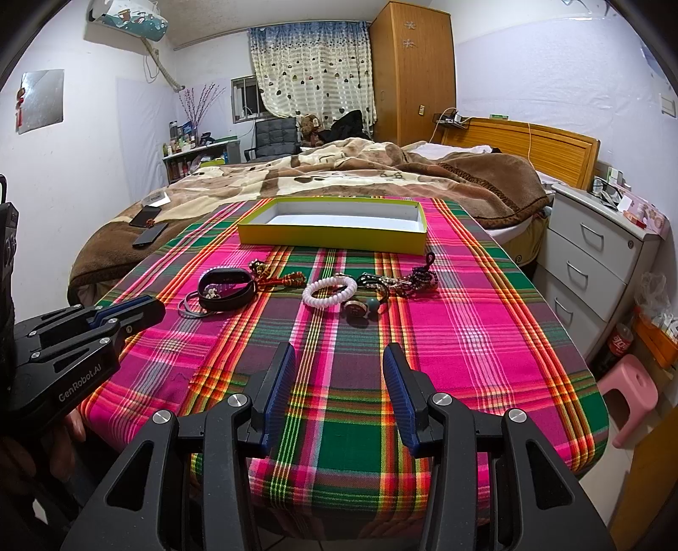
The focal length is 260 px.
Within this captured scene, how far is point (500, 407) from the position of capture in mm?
145

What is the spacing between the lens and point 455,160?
98.0 cm

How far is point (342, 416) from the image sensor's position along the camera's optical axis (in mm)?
156

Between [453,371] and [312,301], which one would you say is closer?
[453,371]

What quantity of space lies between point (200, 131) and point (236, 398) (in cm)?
310.4

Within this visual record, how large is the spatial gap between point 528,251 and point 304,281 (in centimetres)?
88.3

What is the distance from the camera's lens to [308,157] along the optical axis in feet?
4.520

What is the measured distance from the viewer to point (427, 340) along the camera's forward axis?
0.211 metres

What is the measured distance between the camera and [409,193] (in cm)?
80.5

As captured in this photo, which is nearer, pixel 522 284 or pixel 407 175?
pixel 522 284

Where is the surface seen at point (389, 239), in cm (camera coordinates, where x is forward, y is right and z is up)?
(33.4, 6.8, 5.9)

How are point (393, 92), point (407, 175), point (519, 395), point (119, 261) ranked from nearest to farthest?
point (519, 395), point (119, 261), point (407, 175), point (393, 92)

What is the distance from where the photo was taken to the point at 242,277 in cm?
27.9

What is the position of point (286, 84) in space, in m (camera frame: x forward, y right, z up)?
(2.110, -0.532, 2.103)

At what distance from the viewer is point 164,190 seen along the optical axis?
0.935 meters

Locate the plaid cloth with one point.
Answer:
(466, 314)

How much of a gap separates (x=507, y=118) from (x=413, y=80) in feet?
2.885

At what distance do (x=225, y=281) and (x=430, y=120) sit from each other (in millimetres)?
2244

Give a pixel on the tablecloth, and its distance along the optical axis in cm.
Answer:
(466,339), 20.7 cm
